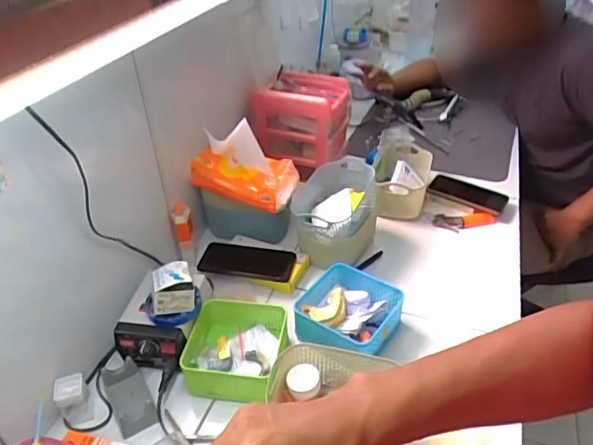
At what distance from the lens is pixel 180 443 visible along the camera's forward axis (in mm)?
603

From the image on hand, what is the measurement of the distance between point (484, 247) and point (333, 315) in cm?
37.5

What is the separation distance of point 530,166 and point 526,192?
6.6cm

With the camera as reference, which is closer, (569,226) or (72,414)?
(72,414)

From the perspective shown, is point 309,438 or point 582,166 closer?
point 309,438

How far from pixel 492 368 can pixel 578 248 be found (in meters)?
1.102

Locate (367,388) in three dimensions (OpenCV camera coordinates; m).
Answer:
(0.052, 0.120, 0.360)

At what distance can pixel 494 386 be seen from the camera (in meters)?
0.371

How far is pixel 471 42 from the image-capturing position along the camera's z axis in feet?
4.907

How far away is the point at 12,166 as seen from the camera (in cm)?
65.5

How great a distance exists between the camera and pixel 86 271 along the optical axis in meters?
0.738

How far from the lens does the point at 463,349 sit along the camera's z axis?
0.400m

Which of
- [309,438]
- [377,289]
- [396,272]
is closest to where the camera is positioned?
[309,438]

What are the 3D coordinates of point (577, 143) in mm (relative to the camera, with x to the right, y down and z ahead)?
(663, -187, 1173)

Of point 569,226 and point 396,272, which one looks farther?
point 569,226

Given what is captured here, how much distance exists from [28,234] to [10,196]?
5.9 centimetres

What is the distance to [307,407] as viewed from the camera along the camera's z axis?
355mm

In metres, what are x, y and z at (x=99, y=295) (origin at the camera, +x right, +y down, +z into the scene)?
(-0.301, 0.112, 0.757)

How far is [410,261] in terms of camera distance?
93.0 cm

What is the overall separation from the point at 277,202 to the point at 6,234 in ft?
1.310

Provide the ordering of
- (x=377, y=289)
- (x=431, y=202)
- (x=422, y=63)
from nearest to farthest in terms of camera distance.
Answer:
(x=377, y=289)
(x=431, y=202)
(x=422, y=63)

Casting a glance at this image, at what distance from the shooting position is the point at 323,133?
100.4 centimetres

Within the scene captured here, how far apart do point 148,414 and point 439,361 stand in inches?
16.33
